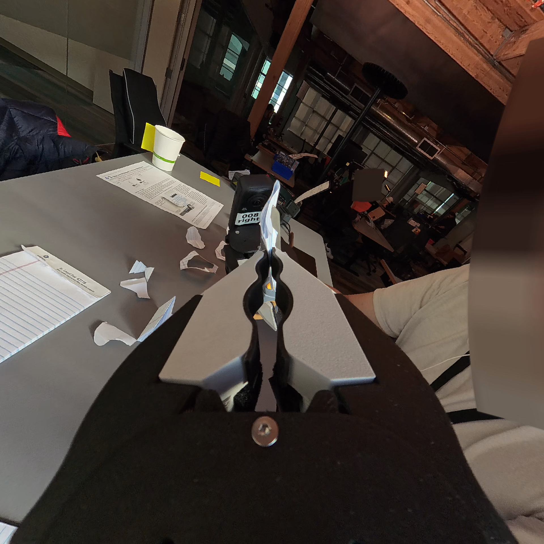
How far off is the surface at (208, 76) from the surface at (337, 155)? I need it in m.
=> 3.933 m.
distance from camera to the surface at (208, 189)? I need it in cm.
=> 83.1 cm.
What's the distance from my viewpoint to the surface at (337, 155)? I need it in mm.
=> 2041 mm.
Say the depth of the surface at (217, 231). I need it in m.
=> 0.652 m.
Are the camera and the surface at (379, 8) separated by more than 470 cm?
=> No.
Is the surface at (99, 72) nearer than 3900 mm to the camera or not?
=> Yes.
